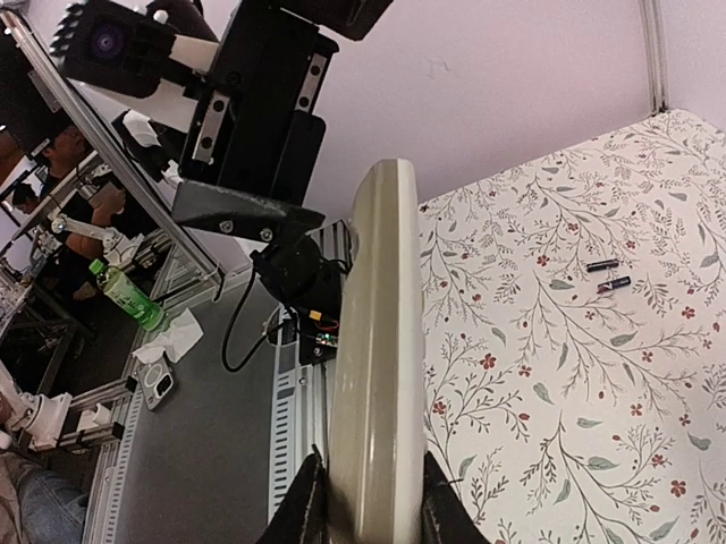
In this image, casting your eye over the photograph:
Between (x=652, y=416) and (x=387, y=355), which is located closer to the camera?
(x=387, y=355)

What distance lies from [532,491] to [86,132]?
0.837 meters

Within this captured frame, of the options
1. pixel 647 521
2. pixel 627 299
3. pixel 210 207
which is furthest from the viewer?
pixel 627 299

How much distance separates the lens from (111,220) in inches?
46.45

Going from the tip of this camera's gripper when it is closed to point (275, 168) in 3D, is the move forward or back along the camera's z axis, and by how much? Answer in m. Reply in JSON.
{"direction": "forward", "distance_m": 0.100}

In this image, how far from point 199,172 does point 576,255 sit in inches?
18.15

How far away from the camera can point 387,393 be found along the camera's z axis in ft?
0.262

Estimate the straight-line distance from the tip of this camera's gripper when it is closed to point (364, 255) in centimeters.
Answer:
5.8

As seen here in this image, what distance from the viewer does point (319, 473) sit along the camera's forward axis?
0.082m

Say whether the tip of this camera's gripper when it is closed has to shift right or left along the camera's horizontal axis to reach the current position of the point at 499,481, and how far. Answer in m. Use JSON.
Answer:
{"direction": "right", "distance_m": 0.131}

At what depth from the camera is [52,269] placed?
284.7 centimetres

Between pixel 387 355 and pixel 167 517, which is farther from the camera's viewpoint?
pixel 167 517

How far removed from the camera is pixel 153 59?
136 millimetres

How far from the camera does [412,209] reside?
4.63 inches

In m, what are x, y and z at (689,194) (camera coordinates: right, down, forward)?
(0.479, -0.111, 0.424)

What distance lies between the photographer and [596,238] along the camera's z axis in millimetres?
462

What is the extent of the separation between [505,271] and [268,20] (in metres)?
0.432

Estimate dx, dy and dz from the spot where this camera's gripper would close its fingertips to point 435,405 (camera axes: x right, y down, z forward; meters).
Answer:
(0.078, 0.101, 0.321)

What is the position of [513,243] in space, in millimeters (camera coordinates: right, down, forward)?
(212, -38, 525)

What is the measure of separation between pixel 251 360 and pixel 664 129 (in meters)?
0.839

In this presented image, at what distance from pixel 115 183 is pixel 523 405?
2.939ft

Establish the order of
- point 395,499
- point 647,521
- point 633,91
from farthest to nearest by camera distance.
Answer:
point 633,91, point 647,521, point 395,499

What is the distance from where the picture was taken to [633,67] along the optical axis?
0.565m

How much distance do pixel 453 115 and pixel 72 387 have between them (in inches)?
133.45

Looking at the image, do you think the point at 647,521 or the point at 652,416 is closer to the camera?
the point at 647,521

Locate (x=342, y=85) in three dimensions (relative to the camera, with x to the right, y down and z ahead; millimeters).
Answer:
(-37, -302, 585)

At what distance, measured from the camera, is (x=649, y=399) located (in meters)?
0.300
